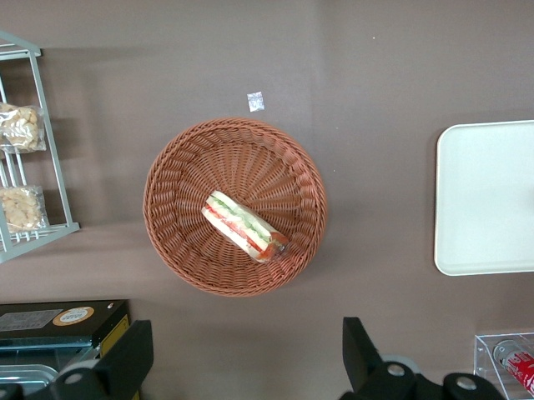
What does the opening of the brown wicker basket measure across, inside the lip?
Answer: About 0.274 m
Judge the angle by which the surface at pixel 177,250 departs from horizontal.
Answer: About 60 deg
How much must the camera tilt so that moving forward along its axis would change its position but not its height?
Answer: About 81 deg
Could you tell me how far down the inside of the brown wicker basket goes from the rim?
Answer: About 0.046 m
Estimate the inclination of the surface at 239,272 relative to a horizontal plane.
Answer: About 54 deg
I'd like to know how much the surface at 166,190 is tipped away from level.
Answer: About 58 deg
